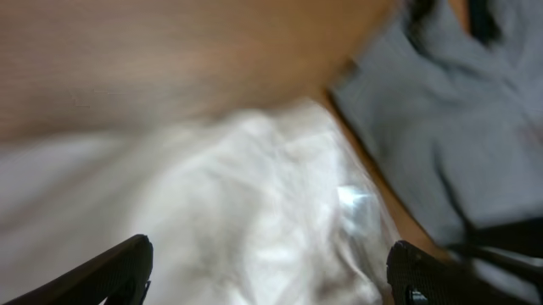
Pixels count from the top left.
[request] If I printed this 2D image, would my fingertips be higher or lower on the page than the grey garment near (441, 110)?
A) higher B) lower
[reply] B
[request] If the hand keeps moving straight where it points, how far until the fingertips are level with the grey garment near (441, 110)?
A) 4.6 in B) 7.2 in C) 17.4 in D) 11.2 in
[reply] D
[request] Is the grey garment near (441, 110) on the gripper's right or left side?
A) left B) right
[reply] B
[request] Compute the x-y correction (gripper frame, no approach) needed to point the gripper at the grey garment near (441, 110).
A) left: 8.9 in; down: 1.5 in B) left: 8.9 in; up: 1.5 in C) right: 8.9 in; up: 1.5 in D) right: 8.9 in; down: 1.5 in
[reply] D
